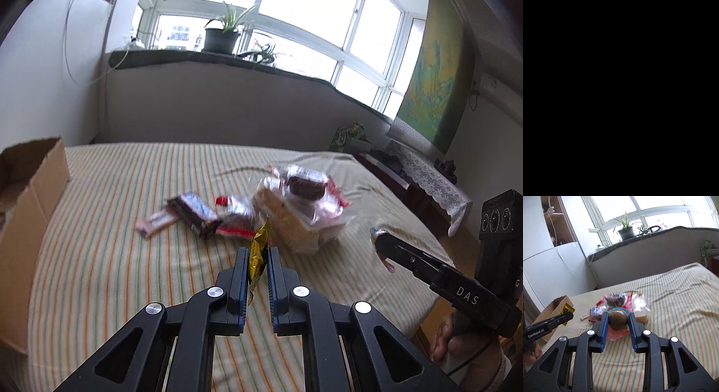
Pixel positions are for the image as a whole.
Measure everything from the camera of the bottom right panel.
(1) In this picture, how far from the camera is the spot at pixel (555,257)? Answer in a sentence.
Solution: The z-distance from the camera to the spot at pixel (555,257) is 50.7 centimeters.
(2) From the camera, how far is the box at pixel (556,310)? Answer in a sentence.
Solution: The image puts the box at pixel (556,310) at a depth of 32.8 centimeters.
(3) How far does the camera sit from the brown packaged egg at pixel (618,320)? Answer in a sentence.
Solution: The z-distance from the camera to the brown packaged egg at pixel (618,320) is 10.7 centimeters.
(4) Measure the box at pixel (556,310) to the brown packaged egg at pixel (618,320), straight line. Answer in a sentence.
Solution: Measured in 3D, the distance from the box at pixel (556,310) to the brown packaged egg at pixel (618,320) is 35.5 centimeters.
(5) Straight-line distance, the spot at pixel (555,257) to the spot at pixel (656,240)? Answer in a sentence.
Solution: A straight line from the spot at pixel (555,257) to the spot at pixel (656,240) would be 78.7 centimeters long.
